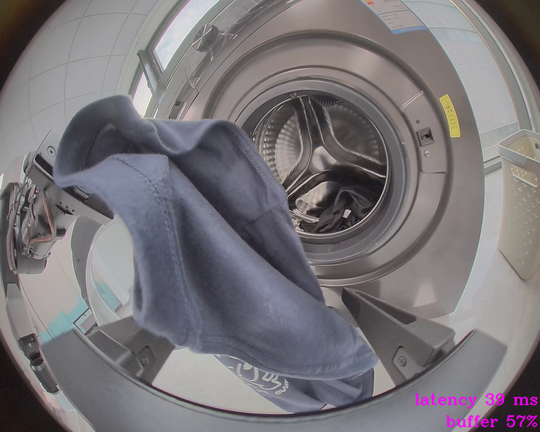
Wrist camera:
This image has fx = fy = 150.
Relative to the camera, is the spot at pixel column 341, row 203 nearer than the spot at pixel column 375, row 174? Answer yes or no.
yes

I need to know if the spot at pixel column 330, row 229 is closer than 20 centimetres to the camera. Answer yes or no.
no

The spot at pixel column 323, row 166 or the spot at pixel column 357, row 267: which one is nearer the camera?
the spot at pixel column 357, row 267

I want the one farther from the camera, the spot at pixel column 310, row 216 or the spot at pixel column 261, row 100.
the spot at pixel column 310, row 216

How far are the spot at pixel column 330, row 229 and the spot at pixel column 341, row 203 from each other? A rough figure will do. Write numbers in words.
eight centimetres

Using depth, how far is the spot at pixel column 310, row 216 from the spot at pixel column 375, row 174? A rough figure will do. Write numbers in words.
thirty centimetres

